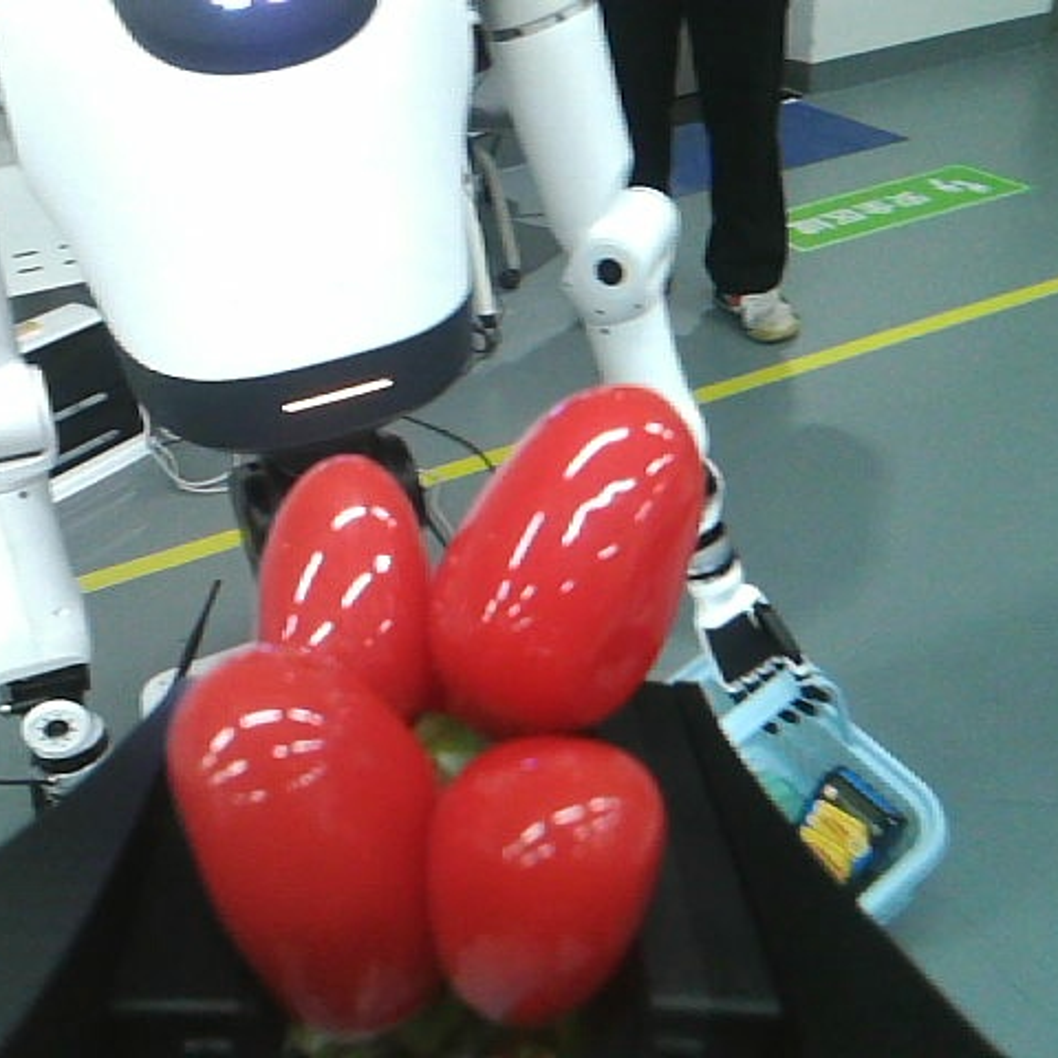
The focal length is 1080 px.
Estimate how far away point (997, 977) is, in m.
1.253
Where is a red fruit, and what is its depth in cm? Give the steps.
Position in the image: (547, 836)
Edge pixels: (427, 854), (647, 903)
Size in pixels = sqrt((647 - 427)^2 + (903 - 854)^2) = 225 px
True size: about 1.7 cm
Depth = focal length * true size / size in pixels = 1080 * 1.7 / 225 = 8.2 cm
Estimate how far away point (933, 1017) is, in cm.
7.4
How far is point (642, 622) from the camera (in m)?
0.102
